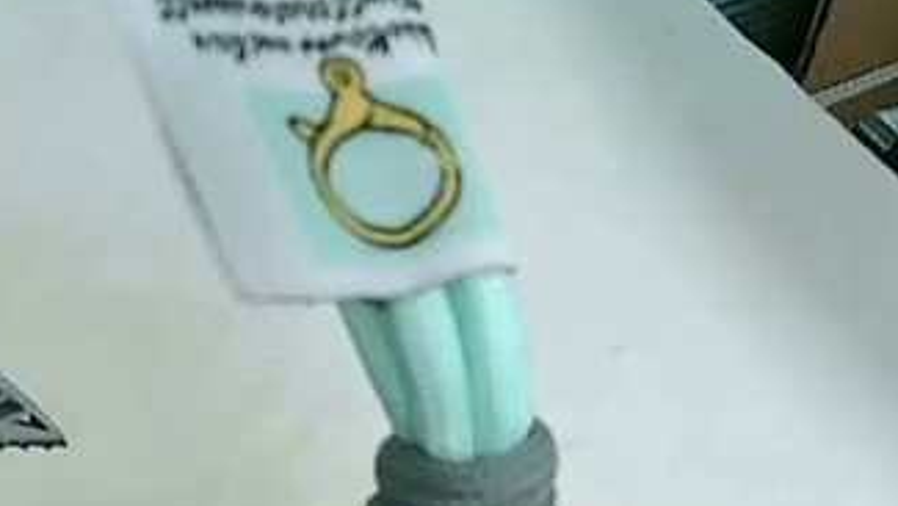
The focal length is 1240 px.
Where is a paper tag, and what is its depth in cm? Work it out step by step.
Position in the image: (299, 92)
Opposite edges: (181, 163), (440, 75)
Apparent size = √((440 − 181)² + (163 − 75)²) = 274 px
Actual size ≈ 2.5 cm
Distance from the camera = focal length × actual size / apparent size = 1240 × 2.5 / 274 = 11.3 cm
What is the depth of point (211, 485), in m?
0.436
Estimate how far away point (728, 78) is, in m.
0.608
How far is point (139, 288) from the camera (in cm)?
47.4
